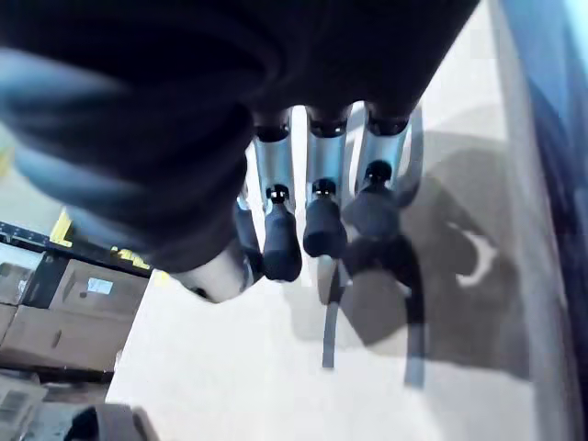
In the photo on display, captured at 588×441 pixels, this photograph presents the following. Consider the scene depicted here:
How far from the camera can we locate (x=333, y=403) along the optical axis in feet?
0.408

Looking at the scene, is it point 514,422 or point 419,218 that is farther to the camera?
point 419,218

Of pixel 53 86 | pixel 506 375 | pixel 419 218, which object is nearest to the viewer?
pixel 53 86

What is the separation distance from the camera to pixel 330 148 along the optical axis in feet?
0.352

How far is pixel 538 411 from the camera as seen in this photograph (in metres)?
0.081

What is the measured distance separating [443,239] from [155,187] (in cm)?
11.0

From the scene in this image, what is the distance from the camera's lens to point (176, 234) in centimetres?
7.2

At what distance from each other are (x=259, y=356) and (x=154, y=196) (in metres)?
0.135

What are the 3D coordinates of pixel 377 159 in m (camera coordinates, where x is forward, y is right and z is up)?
(0.107, 0.036, 0.028)

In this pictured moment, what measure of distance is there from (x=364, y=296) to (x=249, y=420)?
0.093m

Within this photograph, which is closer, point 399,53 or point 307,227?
point 399,53

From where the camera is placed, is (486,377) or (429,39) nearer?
(429,39)

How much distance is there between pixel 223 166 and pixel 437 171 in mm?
105

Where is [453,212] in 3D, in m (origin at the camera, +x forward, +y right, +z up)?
(0.118, 0.071, 0.009)

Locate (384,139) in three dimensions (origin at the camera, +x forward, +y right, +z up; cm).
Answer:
(10.1, 3.7, 3.4)

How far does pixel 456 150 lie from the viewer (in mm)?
127

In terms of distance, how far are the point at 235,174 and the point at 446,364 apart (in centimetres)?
9.7

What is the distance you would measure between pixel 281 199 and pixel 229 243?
0.041 meters

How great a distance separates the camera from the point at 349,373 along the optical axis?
0.408 ft

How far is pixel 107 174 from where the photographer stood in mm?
56

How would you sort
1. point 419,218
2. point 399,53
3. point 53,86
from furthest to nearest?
point 419,218
point 399,53
point 53,86

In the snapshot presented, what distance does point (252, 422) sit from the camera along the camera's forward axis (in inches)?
6.00

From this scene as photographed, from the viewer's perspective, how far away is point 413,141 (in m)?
0.143
